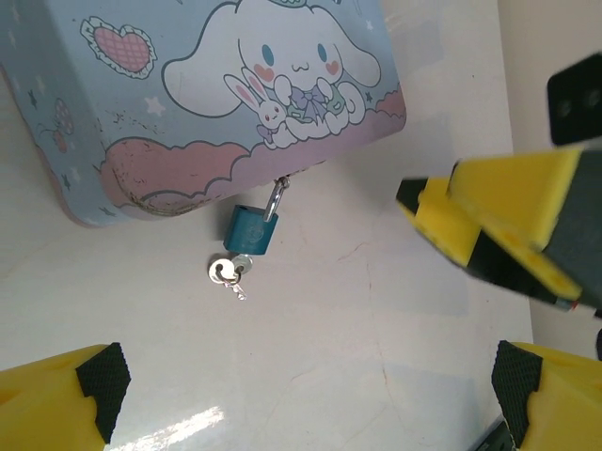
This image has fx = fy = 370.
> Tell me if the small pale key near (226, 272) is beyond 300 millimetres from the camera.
Nope.
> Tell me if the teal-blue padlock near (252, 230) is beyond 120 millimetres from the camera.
Yep.
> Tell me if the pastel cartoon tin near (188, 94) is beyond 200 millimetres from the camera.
Nope.
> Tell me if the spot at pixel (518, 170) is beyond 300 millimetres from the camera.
Nope.
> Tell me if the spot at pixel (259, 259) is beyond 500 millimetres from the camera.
Nope.
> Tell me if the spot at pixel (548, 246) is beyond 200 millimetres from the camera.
Nope.
